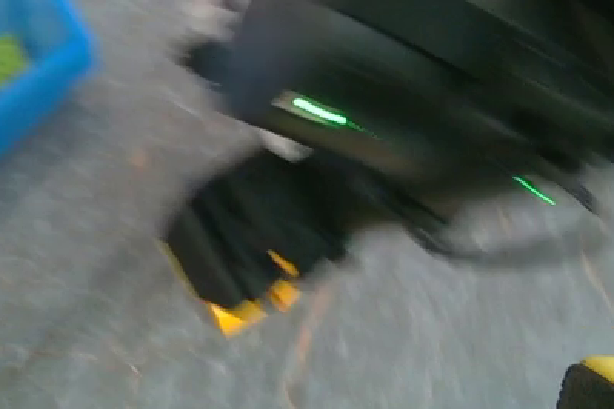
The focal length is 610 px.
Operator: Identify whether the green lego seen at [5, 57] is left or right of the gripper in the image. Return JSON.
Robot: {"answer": "left"}
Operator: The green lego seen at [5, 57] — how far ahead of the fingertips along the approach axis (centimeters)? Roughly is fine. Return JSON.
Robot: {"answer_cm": 39}
